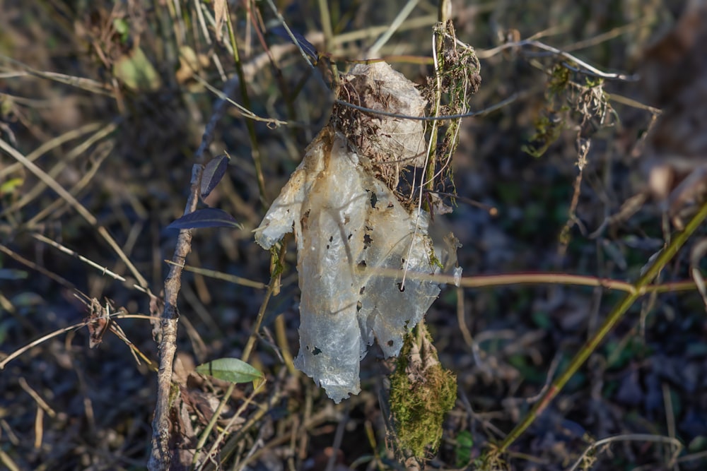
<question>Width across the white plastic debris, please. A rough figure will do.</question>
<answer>about 12 cm</answer>
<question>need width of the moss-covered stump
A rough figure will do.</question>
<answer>about 5 cm</answer>
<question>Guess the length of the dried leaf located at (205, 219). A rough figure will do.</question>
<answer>about 5 cm</answer>
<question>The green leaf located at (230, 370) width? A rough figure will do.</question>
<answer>about 2 cm</answer>
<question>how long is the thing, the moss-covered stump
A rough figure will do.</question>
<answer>about 11 cm</answer>
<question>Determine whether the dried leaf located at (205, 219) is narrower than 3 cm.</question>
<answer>yes</answer>
